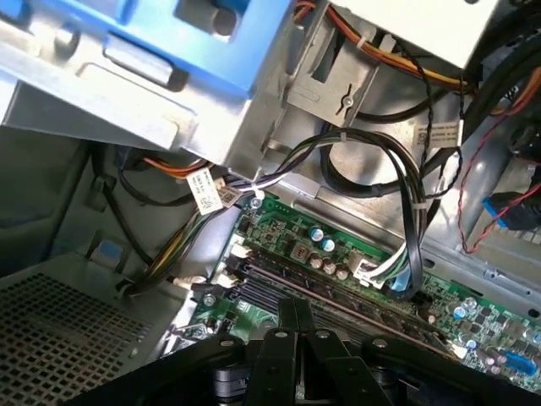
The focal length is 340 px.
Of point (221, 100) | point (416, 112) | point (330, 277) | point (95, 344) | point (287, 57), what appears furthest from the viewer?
point (330, 277)

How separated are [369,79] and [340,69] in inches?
0.60

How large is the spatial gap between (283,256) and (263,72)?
168 mm

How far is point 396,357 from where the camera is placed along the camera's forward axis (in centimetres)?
10.1

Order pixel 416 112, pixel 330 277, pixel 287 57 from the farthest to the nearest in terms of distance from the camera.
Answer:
pixel 330 277, pixel 416 112, pixel 287 57

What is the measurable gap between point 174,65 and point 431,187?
19.7 centimetres

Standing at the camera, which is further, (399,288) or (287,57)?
(399,288)

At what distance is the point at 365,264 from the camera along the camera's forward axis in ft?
0.640

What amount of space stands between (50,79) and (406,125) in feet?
0.685

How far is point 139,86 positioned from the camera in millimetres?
64

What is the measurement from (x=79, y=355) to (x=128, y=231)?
0.091 m

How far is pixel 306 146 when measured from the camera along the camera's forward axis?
18.3 centimetres

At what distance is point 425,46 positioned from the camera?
0.064 m

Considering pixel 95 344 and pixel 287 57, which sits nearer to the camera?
pixel 287 57

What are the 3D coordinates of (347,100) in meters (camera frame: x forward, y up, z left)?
(0.166, 0.053, -0.038)

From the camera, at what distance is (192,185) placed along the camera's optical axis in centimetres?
18.2

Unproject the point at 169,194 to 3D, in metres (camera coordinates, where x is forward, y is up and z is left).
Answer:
(0.224, 0.008, 0.068)

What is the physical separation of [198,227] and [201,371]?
0.390 ft

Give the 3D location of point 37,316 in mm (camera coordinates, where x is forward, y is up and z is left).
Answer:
(156, -52, 110)

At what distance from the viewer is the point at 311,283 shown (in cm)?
20.1

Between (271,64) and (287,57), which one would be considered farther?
(287,57)

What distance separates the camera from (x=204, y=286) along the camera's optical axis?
8.34 inches

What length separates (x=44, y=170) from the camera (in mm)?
185
